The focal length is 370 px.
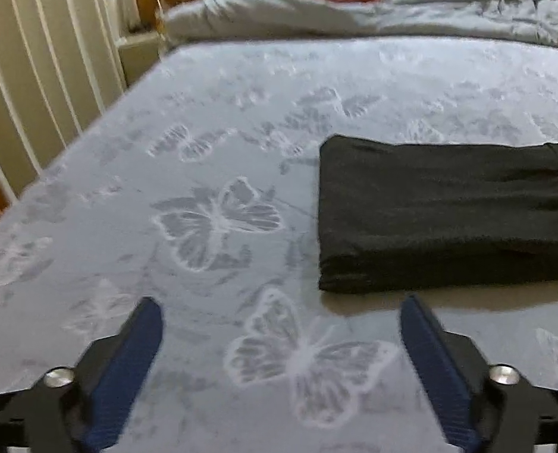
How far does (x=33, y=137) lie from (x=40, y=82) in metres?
0.227

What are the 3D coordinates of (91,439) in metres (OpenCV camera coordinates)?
(-0.040, 0.046, 0.062)

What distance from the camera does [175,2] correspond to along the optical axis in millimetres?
1824

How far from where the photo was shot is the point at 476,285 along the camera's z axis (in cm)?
26.9

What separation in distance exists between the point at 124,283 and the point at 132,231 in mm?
77

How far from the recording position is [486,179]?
13.14 inches

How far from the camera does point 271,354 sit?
0.822 ft

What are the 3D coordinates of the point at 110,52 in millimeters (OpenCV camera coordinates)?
(-885, -898, 1623)

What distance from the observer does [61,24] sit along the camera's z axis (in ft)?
4.085

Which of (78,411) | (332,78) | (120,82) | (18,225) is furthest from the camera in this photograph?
(120,82)

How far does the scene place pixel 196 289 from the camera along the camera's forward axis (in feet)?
0.999

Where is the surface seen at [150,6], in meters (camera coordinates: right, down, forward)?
(-0.784, -1.321, 1.837)

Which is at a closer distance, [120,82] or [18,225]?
[18,225]

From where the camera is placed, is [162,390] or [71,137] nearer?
[162,390]

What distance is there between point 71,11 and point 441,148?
169.9 centimetres

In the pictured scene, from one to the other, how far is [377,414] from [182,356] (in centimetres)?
14.3

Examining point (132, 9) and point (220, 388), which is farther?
point (132, 9)

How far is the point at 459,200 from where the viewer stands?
12.43 inches

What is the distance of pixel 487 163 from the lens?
1.147 ft

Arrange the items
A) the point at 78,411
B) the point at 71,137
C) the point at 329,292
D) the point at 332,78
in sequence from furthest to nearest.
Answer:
the point at 71,137 → the point at 332,78 → the point at 329,292 → the point at 78,411

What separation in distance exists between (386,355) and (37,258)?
1.224 feet

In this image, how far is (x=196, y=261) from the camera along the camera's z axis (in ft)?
1.079

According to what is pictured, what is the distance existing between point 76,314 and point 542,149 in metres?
0.503
